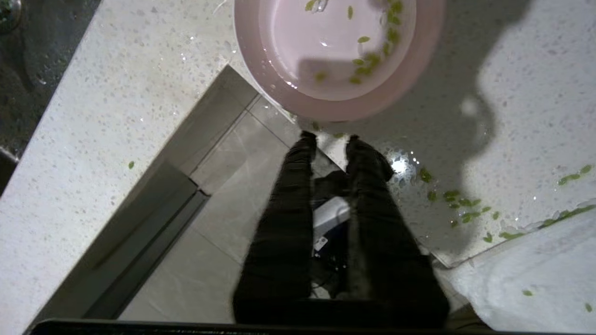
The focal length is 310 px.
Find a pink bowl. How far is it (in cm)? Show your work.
Pixel: (337, 51)
Endpoints: (244, 60), (429, 60)
Apparent span = 429 - 244 = 185 px
Real span ≈ 12.8 cm
Depth = focal length * real span / apparent span = 310 * 12.8 / 185 = 21.4 cm
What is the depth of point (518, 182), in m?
0.251
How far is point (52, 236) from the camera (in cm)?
34.0
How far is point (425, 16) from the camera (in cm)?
20.1
